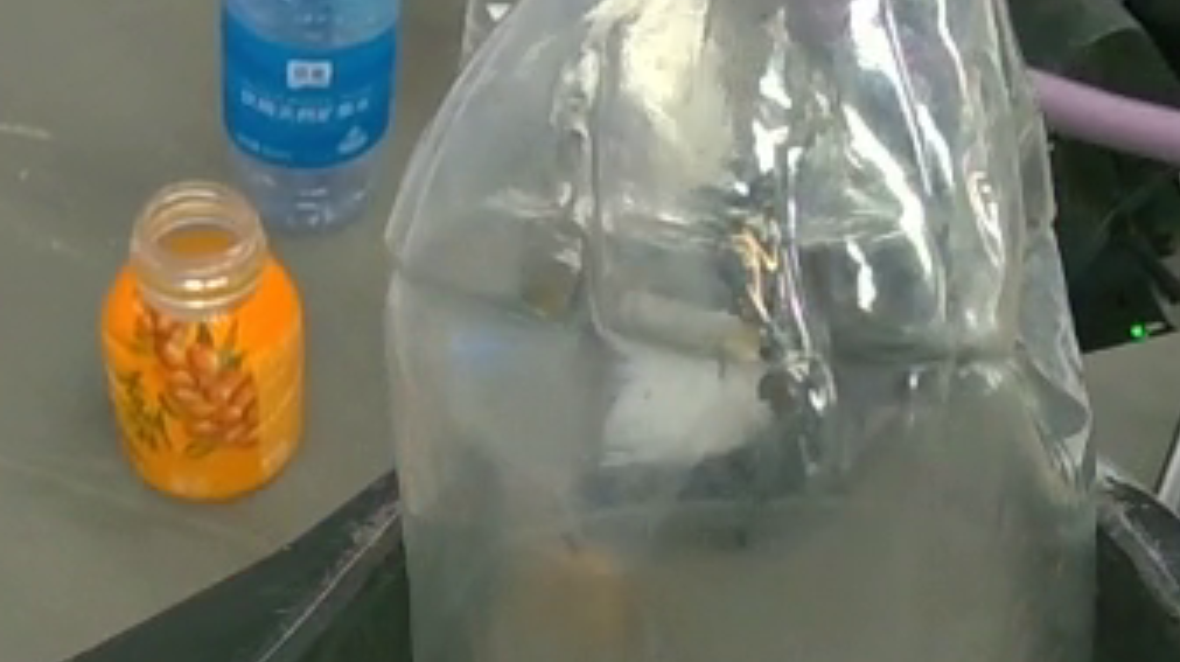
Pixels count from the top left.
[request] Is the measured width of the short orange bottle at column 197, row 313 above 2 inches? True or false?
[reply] true
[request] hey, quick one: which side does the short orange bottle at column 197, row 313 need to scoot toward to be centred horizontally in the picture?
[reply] right
